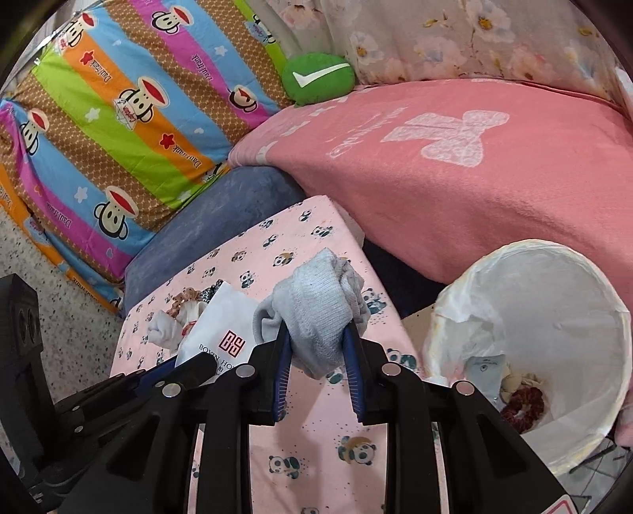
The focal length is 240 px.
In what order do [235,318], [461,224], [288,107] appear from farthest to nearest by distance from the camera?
[288,107] → [461,224] → [235,318]

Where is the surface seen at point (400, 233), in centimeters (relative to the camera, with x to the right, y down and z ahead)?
(16.0, -6.4, 46.0)

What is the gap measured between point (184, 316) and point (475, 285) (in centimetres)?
42.8

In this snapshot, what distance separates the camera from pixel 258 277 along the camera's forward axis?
0.381 m

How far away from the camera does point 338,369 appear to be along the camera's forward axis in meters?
0.230

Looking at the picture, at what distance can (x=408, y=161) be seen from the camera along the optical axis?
1.148 feet

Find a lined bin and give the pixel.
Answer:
[554,277]

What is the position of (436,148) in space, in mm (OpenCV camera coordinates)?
(195, -194, 337)

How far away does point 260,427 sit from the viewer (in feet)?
0.712

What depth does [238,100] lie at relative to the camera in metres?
0.859

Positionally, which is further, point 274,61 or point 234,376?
point 274,61

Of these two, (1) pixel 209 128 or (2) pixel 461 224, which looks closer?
(2) pixel 461 224

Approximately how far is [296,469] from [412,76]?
120.6cm

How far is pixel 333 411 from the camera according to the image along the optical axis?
0.667 ft

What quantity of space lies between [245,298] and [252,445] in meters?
0.170

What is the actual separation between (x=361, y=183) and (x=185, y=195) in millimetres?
811

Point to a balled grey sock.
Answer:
(317, 301)

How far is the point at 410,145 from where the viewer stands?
0.371 metres

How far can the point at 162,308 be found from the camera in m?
0.466
